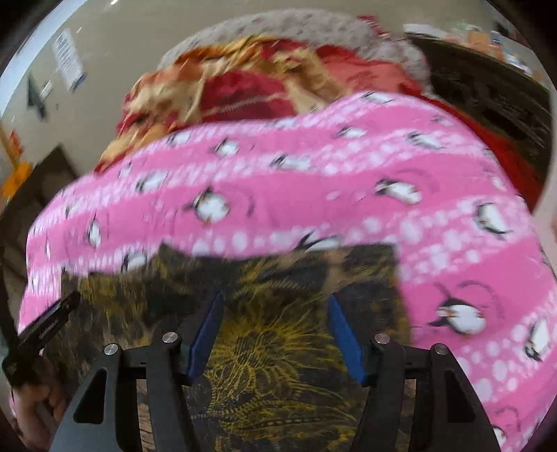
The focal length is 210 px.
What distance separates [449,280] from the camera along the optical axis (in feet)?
0.47

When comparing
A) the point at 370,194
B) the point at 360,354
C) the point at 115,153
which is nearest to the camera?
the point at 360,354

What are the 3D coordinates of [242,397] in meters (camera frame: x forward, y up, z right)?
(0.123, -0.114, -0.024)

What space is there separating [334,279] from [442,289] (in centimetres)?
10.5

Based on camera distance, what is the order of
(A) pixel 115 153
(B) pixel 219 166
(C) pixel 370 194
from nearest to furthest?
(C) pixel 370 194
(B) pixel 219 166
(A) pixel 115 153

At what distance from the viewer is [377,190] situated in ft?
0.67

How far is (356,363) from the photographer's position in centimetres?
6.7

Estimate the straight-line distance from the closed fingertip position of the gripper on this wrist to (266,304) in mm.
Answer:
26

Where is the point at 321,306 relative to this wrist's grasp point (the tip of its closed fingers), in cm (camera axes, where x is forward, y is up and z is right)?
(2.1, -1.4, 3.3)

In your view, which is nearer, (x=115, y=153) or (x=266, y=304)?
(x=266, y=304)

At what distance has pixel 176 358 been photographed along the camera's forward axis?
6.3 cm

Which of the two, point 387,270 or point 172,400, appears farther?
point 387,270

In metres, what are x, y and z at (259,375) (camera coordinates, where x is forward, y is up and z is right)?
(0.130, -0.097, -0.011)

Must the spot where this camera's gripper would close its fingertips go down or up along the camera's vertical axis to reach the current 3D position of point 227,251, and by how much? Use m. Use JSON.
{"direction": "up", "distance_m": 0.026}

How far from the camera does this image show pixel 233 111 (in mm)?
525

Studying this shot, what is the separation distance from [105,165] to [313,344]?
1.696 ft

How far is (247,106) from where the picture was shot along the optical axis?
51.8 centimetres

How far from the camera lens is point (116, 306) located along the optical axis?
170 mm

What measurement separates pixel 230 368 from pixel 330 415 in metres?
0.08

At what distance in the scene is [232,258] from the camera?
179mm

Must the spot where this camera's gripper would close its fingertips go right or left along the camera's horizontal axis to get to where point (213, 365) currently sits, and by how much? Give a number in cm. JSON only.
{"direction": "left", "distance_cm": 4.7}

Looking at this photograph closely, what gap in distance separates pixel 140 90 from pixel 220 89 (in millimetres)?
264

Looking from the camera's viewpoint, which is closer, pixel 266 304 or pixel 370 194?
pixel 266 304

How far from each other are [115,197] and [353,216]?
326 millimetres

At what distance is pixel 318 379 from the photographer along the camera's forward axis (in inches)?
4.84

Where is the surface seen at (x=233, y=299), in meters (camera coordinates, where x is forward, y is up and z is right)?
(0.155, -0.045, -0.031)

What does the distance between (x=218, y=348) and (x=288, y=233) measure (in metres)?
0.12
